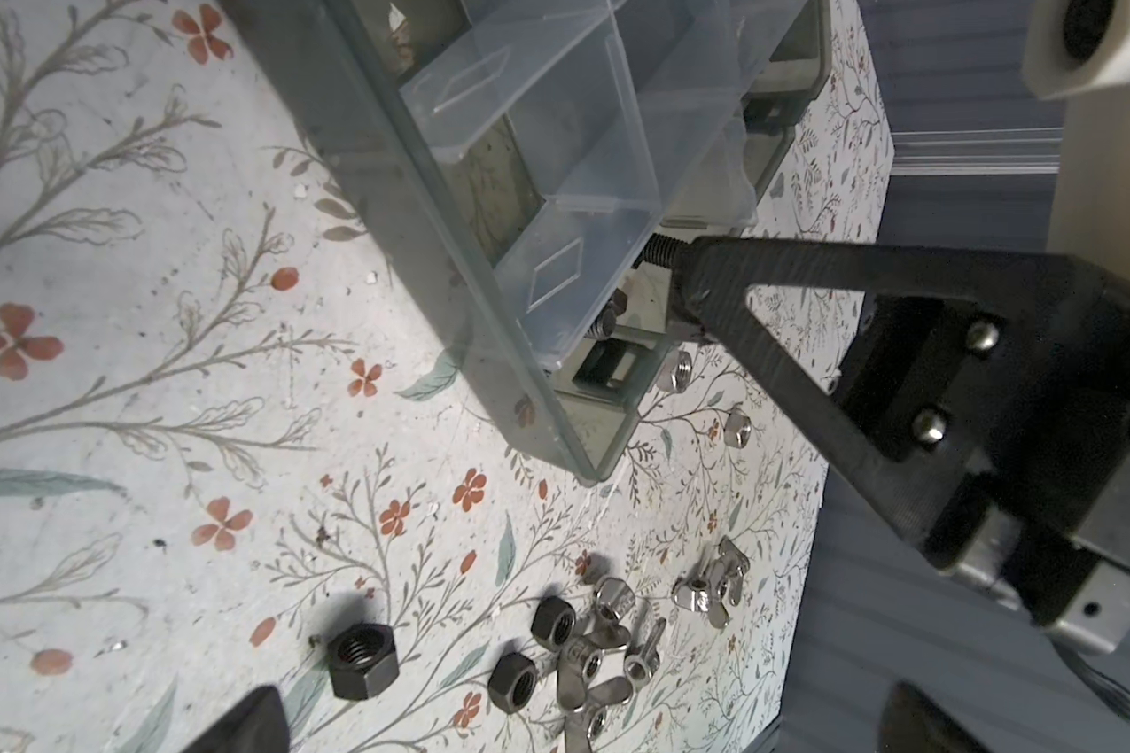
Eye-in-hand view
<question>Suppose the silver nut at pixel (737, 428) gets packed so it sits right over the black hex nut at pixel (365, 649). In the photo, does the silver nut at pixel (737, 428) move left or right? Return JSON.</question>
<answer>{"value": "left"}</answer>
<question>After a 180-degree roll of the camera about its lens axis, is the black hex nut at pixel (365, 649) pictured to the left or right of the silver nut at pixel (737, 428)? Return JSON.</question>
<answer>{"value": "right"}</answer>
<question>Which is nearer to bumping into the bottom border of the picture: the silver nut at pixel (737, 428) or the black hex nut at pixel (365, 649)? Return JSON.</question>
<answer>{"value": "the black hex nut"}</answer>
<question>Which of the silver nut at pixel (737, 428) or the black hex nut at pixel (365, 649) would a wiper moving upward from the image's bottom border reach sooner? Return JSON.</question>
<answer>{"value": "the black hex nut"}</answer>
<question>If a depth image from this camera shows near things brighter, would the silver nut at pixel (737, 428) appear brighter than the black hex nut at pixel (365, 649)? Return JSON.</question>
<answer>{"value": "no"}</answer>
